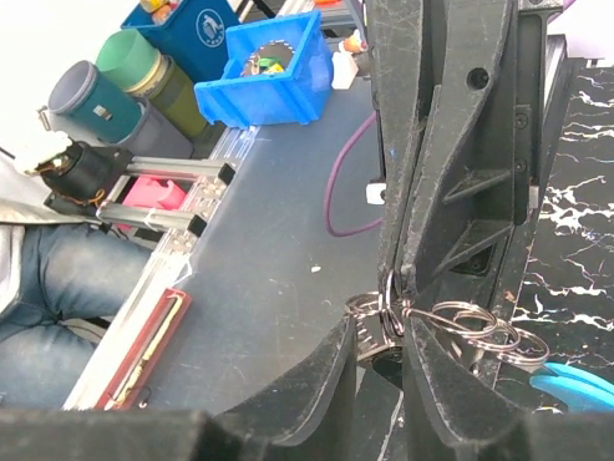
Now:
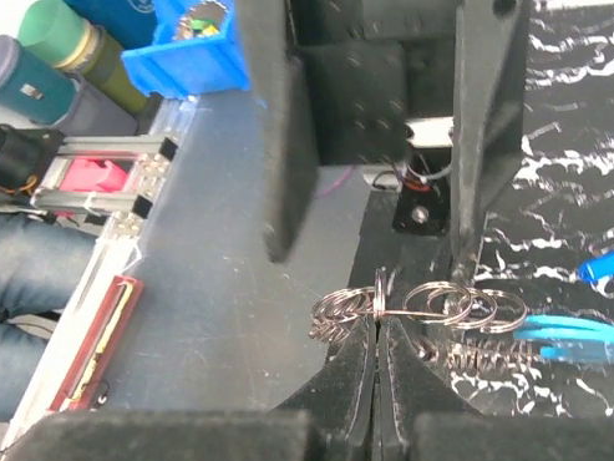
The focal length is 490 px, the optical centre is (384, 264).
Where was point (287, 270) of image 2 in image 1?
[329, 297]
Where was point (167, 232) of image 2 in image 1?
[218, 251]
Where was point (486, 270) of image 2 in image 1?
[524, 313]
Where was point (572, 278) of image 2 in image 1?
[609, 327]
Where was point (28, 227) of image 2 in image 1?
[91, 236]
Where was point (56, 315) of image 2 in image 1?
[106, 323]
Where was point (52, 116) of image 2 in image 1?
[117, 135]
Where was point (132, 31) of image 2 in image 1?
[198, 63]
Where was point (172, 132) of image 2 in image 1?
[231, 159]
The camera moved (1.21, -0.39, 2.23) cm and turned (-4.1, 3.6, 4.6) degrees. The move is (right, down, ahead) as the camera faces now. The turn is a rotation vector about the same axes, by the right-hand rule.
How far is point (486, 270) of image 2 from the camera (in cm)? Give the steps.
Same point in image 1: (524, 313)
Lens distortion: small
Corrected for the turn = (524, 313) rotated by (4.1, -3.6, -4.6) degrees = (493, 267)
Parallax in x = 493 - 486 = 7 px, too small to triangulate
Depth ≈ 53.9 cm
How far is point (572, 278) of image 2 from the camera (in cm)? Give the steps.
Same point in image 1: (609, 327)
Lens distortion: small
Corrected for the turn = (609, 327) rotated by (4.1, -3.6, -4.6) degrees = (574, 274)
Parallax in y = 274 - 278 = -4 px, too small to triangulate
Depth ≈ 50.4 cm
